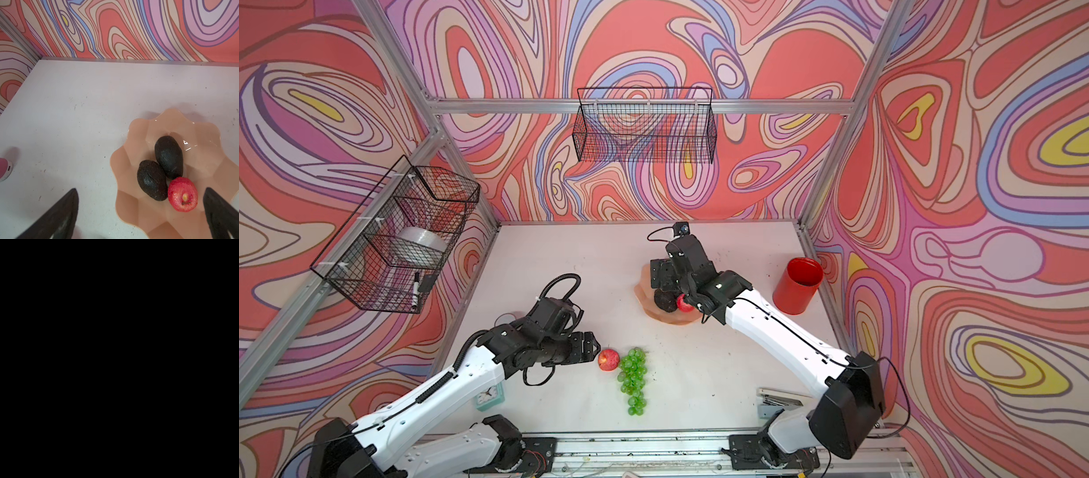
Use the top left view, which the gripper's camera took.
Q: What lateral correction lines the TCP up with the avocados at (169, 157), in millimetres? Use signs: + is right.
A: 66
Q: Which way must you shift to be aligned with the fruit bowl at (213, 165): left or right?
A: right
Q: how far is the avocados at (169, 157) in front of gripper along the direction its pointing
Answer in millimetres.
A: 153
Q: Going 60 mm along the direction the fingers point: short of the fruit bowl at (213, 165) still? Write 1 for yes and 0 for no.
A: 1
